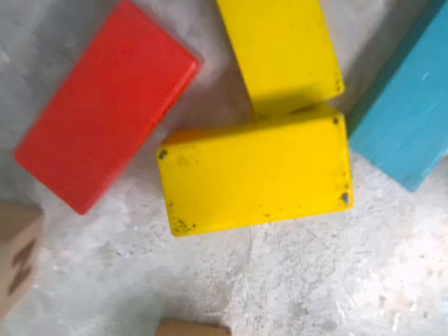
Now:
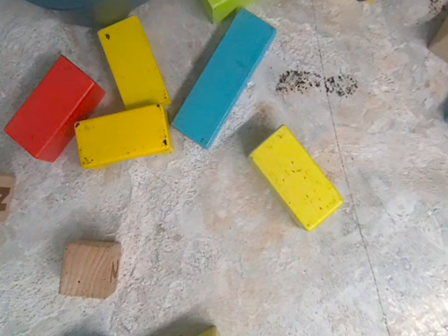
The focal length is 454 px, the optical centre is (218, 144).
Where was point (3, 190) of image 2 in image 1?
[23, 253]
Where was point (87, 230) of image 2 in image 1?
[173, 304]
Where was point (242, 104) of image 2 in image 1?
out of view
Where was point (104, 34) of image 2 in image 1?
out of view
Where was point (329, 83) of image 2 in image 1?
out of view
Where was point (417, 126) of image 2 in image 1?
out of view
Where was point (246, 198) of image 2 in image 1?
out of view
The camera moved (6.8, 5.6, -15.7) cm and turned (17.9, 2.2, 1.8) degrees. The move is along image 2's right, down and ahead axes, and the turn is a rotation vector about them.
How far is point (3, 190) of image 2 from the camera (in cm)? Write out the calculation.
Match in image 1: (23, 253)
Lens distortion: small, but non-square pixels can throw off triangulation
Depth by eye ≈ 29.7 cm
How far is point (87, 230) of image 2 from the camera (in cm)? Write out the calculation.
Match in image 1: (173, 304)
Lens distortion: small, but non-square pixels can throw off triangulation
Depth by eye ≈ 30.7 cm
